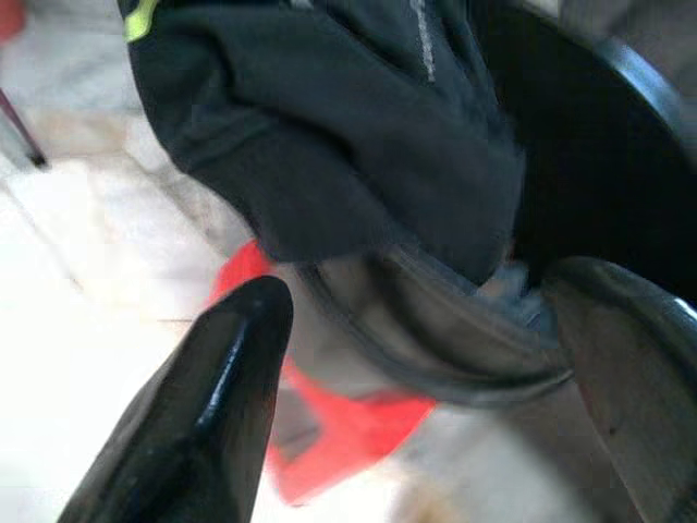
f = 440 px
lens-to-spot at pixel (x=270, y=70) distance: 14.1 cm
measured distance the spot at pixel (x=270, y=70) to the spot at pixel (x=118, y=276): 81.7 cm
camera range to the spot at pixel (x=220, y=236): 94.3 cm
est. distance the spot at pixel (x=430, y=477) to the spot at pixel (x=62, y=276): 80.1 cm
the spot at pixel (x=62, y=276) observed depth: 80.6 cm
depth at the spot at pixel (x=92, y=243): 84.8 cm
the spot at pixel (x=118, y=276) camera depth: 83.7 cm
the spot at pixel (x=430, y=477) distance from lens: 87.4 cm
